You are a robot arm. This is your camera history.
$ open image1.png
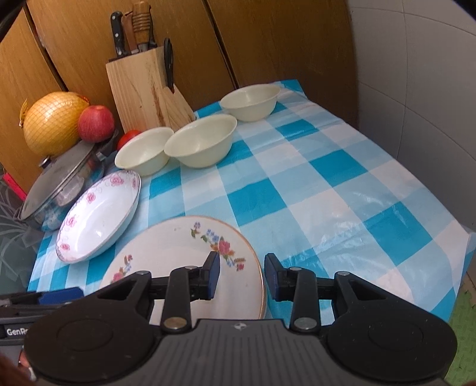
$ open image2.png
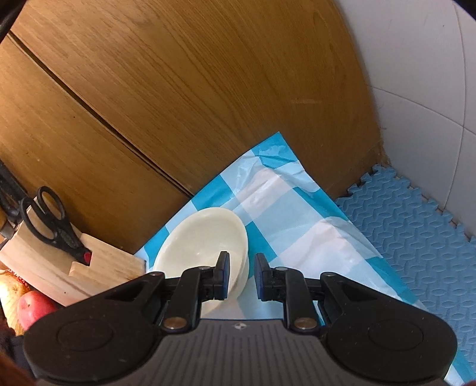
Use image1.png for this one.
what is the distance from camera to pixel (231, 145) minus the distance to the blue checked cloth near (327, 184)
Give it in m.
It's 0.079 m deeper.

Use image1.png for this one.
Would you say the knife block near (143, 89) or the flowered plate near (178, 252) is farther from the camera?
Farther: the knife block

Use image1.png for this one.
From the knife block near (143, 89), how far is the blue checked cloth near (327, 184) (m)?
My estimate is 0.368 m.

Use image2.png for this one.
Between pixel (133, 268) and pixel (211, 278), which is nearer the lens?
Pixel (211, 278) is nearer.

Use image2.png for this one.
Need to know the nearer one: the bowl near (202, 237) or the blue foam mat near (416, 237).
The bowl, I think.

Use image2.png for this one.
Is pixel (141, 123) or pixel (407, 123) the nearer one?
That's pixel (141, 123).

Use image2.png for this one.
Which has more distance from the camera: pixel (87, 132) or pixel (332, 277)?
It's pixel (87, 132).

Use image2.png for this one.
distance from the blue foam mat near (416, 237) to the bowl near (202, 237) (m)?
The distance is about 0.419 m.

